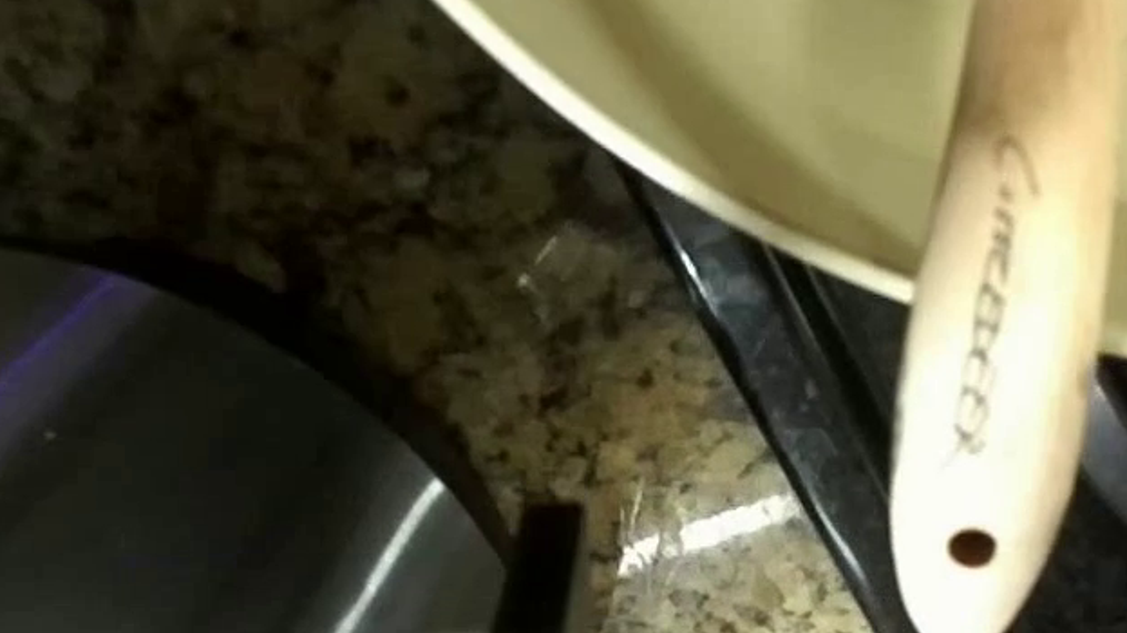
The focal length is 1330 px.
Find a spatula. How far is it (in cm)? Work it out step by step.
Position in the image: (1006, 315)
Edges: (936, 200), (1112, 222)
Size in the image = √((1112 - 936)² + (222 - 200)²) = 177 px
True size ≈ 2.0 cm
Distance from the camera = focal length · true size / size in the image = 1330 · 2.0 / 177 = 15.0 cm
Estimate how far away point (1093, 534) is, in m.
0.265
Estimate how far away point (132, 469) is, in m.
0.242
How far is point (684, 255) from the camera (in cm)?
23.8
